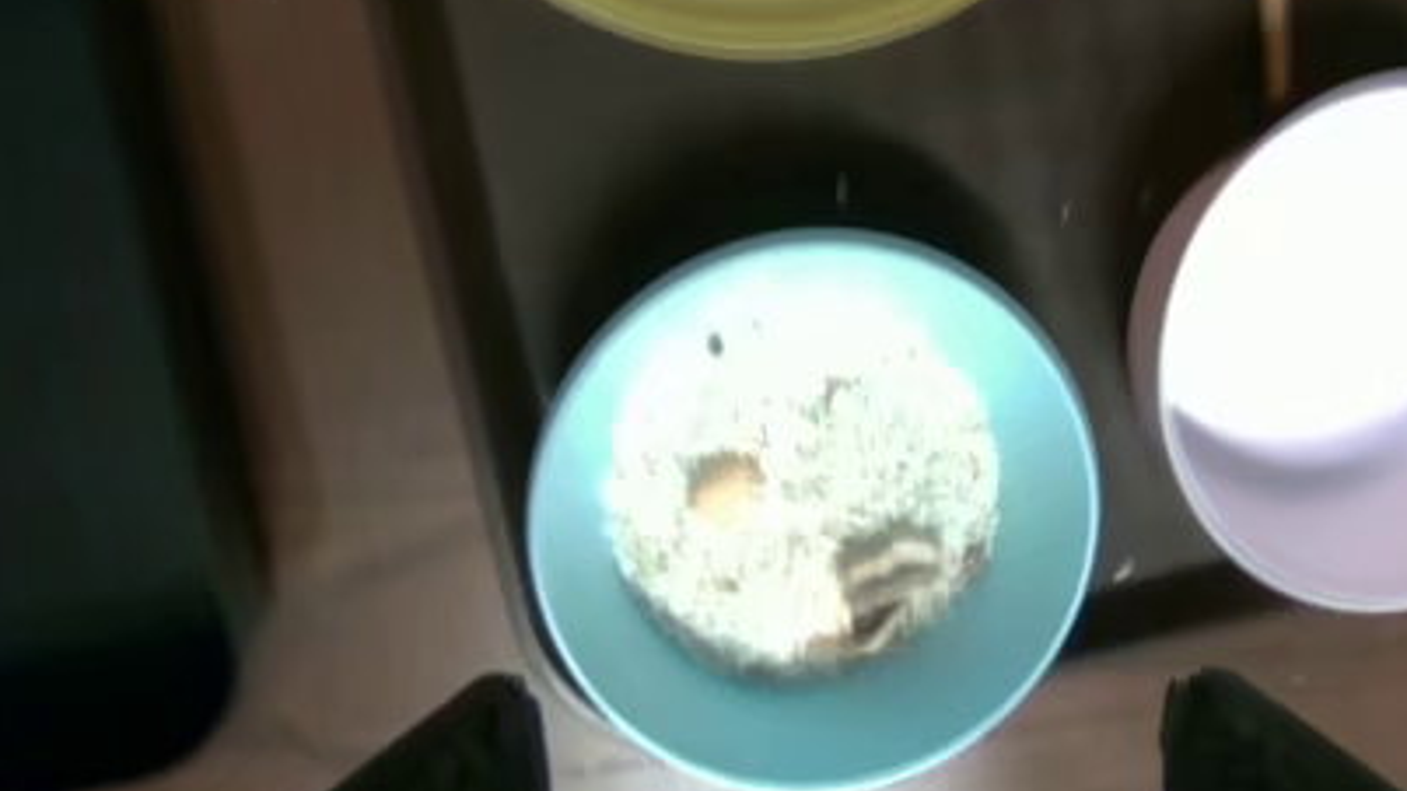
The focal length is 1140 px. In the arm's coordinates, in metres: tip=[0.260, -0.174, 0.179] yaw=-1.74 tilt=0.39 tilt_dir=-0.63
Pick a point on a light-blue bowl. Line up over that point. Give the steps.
Light-blue bowl: at (841, 733)
Where the gripper would land: (710, 391)
Offset right in the picture ≈ 0.028 m
Offset up in the picture ≈ -0.076 m
Picture right, in the arm's axes = (cos(yaw), sin(yaw)) = (cos(-1.74), sin(-1.74)) = (-0.168, -0.986)
Picture up, in the arm's axes = (-sin(yaw), cos(yaw)) = (0.986, -0.168)
Move = offset right × picture right + offset up × picture up = 0.028 × (-0.168, -0.986) + (-0.076) × (0.986, -0.168) = (-0.080, -0.015) m
Target = tip + move = (0.260, -0.174) + (-0.080, -0.015) = (0.180, -0.189) m
Distance to move = √((-0.080)² + (-0.015)²) = 0.081 m
Lined up to begin with (within 0.02 m)? 0.081 ≥ 0.02, so no
